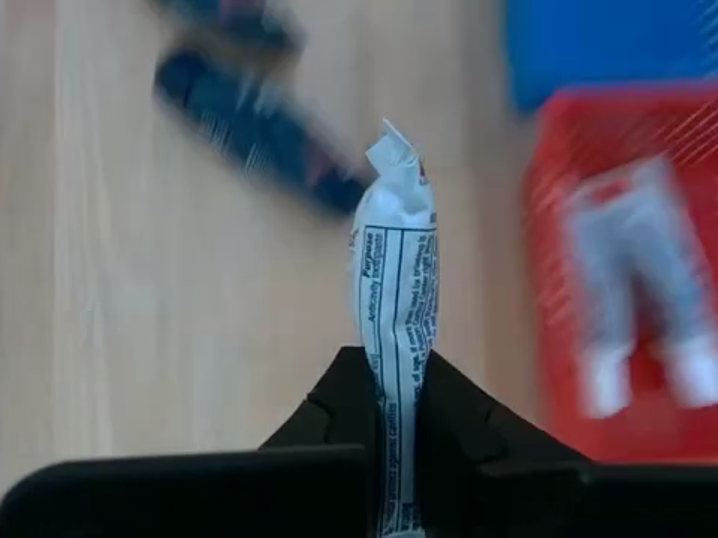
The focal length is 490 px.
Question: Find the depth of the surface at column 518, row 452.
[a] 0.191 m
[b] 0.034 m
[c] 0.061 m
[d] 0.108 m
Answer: [c] 0.061 m

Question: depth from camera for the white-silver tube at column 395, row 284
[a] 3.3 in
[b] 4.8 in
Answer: [a] 3.3 in

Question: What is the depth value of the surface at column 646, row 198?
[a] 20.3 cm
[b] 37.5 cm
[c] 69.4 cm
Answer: [a] 20.3 cm

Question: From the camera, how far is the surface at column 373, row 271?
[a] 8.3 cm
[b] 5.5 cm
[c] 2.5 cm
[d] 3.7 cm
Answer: [a] 8.3 cm

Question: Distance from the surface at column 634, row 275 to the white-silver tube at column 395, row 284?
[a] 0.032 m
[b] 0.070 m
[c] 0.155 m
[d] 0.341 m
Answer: [c] 0.155 m

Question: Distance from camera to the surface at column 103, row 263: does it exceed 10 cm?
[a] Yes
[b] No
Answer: [a] Yes

